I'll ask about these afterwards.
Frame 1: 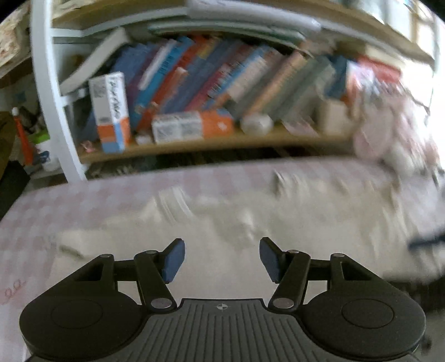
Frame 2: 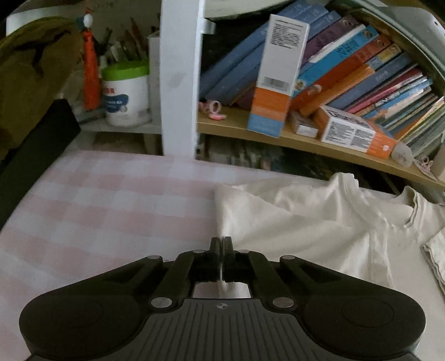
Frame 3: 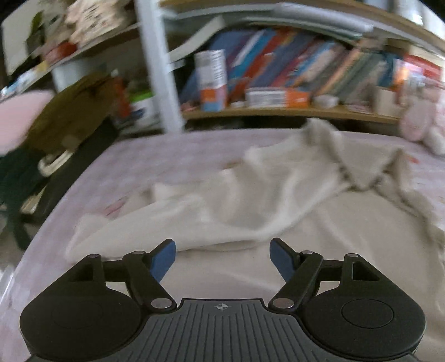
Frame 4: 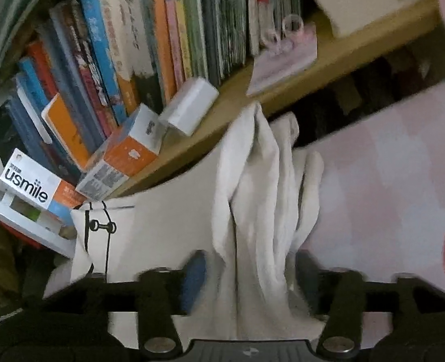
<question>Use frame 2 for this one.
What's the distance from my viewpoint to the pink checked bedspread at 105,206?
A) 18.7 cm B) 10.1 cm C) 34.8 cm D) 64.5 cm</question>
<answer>A</answer>
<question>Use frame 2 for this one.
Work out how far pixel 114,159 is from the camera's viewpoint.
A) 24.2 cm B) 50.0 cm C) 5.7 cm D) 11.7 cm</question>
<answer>A</answer>
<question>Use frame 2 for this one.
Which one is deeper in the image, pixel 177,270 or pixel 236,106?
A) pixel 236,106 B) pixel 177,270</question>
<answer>A</answer>
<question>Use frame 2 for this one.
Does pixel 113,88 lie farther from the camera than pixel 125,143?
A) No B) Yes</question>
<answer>A</answer>
